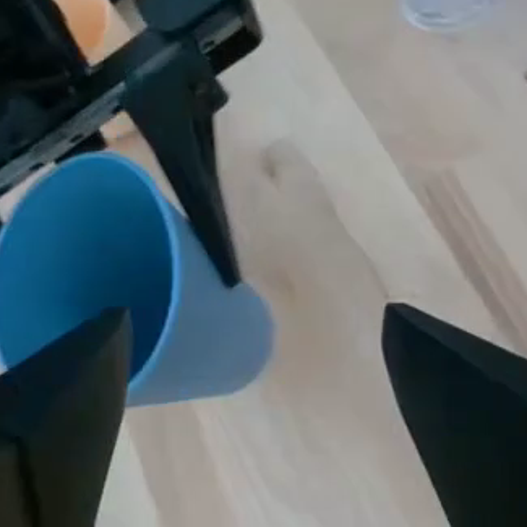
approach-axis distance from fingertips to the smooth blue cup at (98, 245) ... 102 millimetres
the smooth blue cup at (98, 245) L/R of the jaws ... Left
